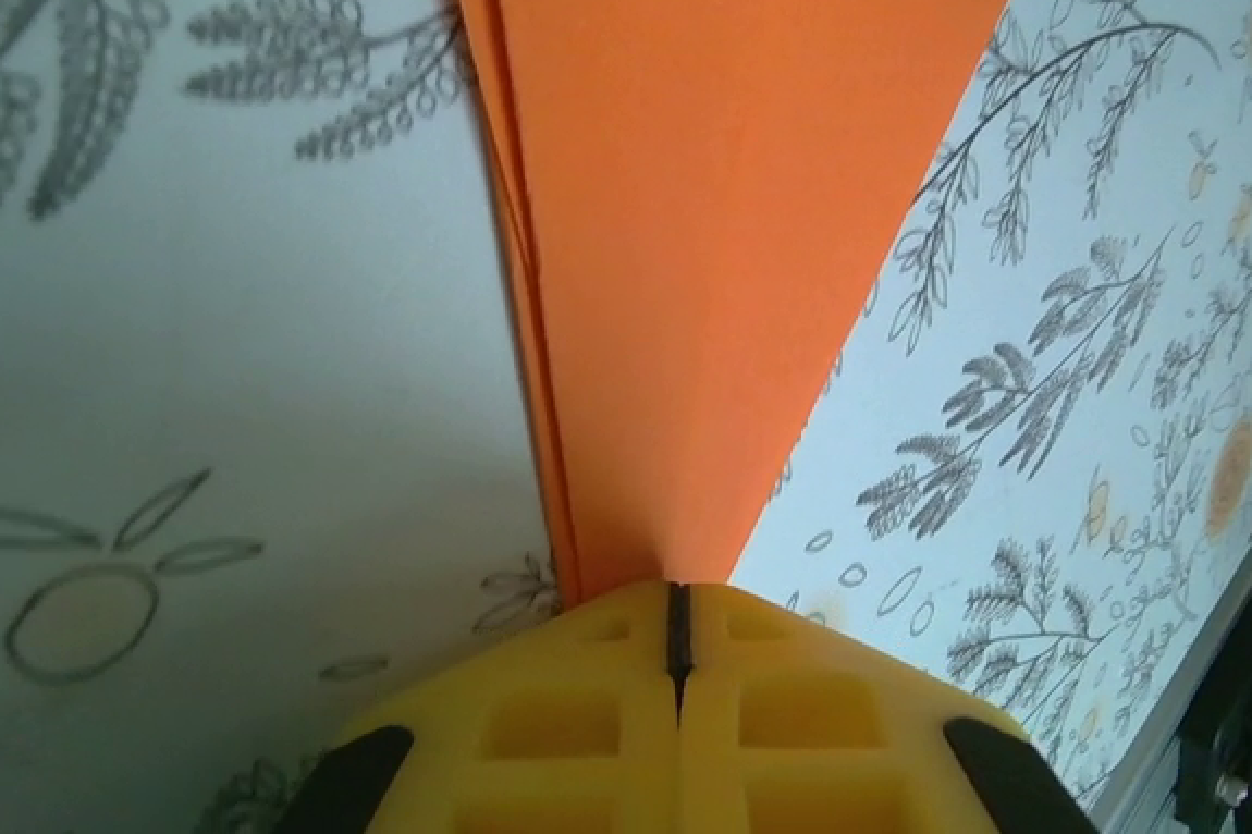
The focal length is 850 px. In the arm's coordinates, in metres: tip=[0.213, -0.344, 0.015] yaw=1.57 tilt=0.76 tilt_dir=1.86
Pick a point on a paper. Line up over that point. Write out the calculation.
Paper: pixel (719, 120)
Spot straight below the gripper: (658, 615)
Gap right in the image ≈ 0.007 m
Gap up in the image ≈ 0.055 m
Image right, in the arm's axes = (cos(yaw), sin(yaw)) = (cos(1.57), sin(1.57)) = (0.001, 1.000)
Image up, in the arm's axes = (-sin(yaw), cos(yaw)) = (-1.000, 0.001)
Move = gap right × image right + gap up × image up = 0.007 × (0.001, 1.000) + 0.055 × (-1.000, 0.001) = (-0.055, 0.007) m
New position = tip + move = (0.213, -0.344) + (-0.055, 0.007) = (0.158, -0.337) m
Length of the move = √((-0.055)² + 0.007²) = 0.055 m
Lined up to begin with (within 0.02 m)? 0.055 ≥ 0.02, so no
